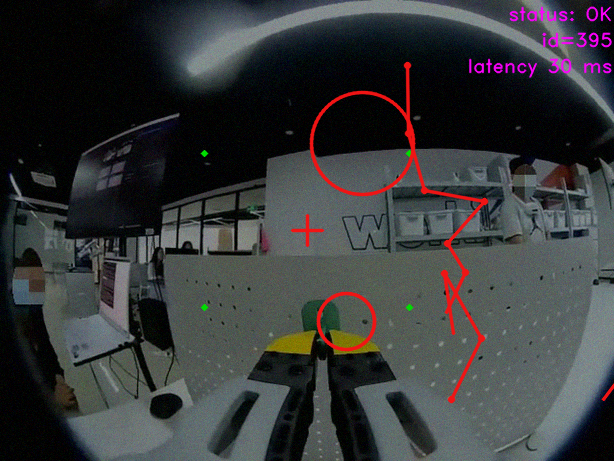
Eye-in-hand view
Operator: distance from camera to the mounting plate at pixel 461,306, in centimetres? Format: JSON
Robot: {"result_cm": 15}
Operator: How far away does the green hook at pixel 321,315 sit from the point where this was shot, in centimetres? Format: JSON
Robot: {"result_cm": 13}
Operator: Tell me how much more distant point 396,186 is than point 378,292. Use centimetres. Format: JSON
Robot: {"result_cm": 183}
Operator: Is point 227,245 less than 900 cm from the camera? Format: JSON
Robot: {"result": true}
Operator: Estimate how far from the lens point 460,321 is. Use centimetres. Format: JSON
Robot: {"result_cm": 14}
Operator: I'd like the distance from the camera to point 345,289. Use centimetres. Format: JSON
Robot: {"result_cm": 18}
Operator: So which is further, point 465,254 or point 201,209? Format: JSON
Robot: {"result": "point 201,209"}
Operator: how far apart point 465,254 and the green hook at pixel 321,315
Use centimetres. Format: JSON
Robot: {"result_cm": 14}
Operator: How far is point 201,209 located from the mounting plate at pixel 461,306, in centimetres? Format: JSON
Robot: {"result_cm": 509}
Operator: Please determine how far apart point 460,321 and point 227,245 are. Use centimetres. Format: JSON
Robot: {"result_cm": 434}
